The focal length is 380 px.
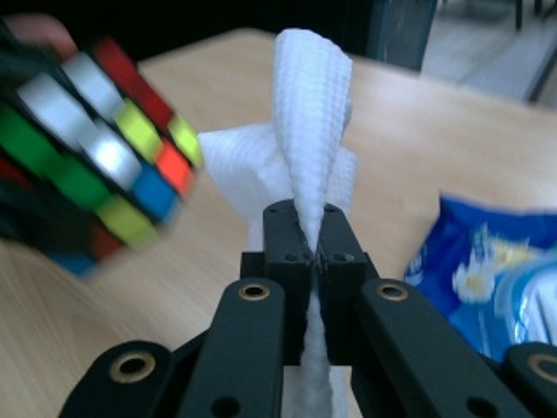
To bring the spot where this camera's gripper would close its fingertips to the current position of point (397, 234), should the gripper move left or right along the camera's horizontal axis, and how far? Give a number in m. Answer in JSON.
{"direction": "right", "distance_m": 0.080}

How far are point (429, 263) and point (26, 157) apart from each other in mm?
213

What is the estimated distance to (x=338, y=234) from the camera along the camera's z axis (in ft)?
0.288

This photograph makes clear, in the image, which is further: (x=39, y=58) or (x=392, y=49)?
(x=392, y=49)

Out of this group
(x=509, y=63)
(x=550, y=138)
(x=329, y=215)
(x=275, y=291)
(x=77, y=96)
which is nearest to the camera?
(x=275, y=291)

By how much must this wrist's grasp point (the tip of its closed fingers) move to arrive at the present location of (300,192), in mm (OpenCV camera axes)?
(0, -11, -17)

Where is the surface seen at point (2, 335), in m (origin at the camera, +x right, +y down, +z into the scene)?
(-0.161, 0.074, 0.214)

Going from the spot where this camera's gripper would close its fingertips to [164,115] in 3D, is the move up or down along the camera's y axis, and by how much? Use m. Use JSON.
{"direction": "up", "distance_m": 0.043}

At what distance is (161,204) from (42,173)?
0.038m

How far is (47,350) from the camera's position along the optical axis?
207 millimetres

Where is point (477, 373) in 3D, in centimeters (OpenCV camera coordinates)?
(2.6, 2.2, 5.0)

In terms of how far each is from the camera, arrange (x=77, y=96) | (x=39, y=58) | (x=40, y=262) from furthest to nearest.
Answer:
(x=40, y=262) > (x=39, y=58) > (x=77, y=96)

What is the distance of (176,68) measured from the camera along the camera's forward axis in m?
0.517

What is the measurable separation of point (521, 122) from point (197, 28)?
1.098 meters

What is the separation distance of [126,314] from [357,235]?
16.3cm

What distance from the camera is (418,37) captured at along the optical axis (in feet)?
5.875

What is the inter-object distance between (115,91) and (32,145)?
0.114 ft

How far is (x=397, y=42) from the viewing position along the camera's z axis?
1.739 metres

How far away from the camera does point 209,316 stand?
225 millimetres

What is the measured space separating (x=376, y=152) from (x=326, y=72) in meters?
0.256

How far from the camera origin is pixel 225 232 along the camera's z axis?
0.914ft

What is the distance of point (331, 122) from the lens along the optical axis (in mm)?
106

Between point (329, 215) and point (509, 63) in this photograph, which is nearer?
point (329, 215)

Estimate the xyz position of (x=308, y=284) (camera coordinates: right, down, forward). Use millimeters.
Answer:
(6, 16, 79)

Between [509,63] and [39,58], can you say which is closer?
[39,58]

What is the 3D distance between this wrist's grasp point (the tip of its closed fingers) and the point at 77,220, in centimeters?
7.1

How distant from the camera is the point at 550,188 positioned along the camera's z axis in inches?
12.46
